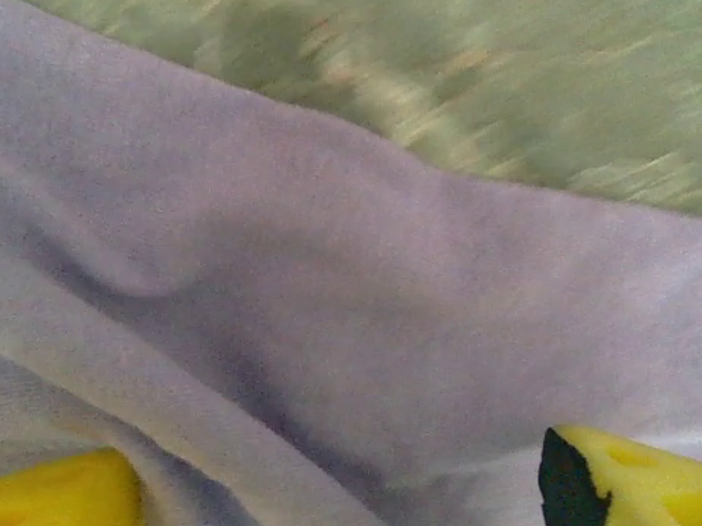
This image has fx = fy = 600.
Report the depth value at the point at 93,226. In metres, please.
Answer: 0.084 metres.
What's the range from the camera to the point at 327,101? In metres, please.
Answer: 0.085 metres.
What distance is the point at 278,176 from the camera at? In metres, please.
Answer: 0.087 metres.
